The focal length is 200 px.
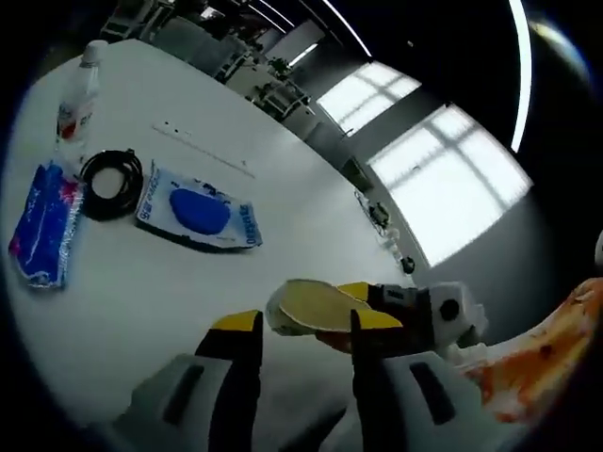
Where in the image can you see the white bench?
(142,301)

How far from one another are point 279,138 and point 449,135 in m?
2.538

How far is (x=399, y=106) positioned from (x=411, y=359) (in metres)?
3.515

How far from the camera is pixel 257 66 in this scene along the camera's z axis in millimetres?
2150

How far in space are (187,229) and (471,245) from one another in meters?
2.420

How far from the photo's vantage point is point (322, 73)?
419.2 centimetres

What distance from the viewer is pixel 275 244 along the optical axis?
40.6 centimetres

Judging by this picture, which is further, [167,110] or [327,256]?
[327,256]

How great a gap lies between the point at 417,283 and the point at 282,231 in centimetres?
210.0

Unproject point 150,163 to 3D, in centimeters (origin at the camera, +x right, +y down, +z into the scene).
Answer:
(-26.6, -10.3, 24.7)

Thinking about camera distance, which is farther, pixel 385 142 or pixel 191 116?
pixel 385 142

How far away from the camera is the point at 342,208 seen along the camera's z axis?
93.4cm

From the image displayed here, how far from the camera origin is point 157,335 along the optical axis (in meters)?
0.145

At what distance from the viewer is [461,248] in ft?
5.615

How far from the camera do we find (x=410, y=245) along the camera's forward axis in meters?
2.117

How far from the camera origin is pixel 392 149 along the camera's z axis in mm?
2581

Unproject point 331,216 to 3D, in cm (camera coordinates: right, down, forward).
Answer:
(9.1, -3.2, 75.9)

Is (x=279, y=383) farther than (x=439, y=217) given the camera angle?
No
